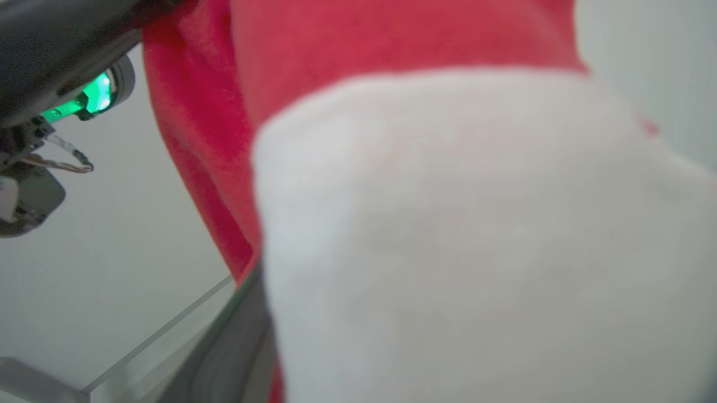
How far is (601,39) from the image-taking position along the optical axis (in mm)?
437

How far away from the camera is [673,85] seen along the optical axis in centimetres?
40.9

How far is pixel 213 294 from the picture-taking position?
2.202 feet

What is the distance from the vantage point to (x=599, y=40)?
44.0 cm

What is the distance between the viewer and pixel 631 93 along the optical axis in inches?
17.83

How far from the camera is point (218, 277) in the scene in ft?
2.18
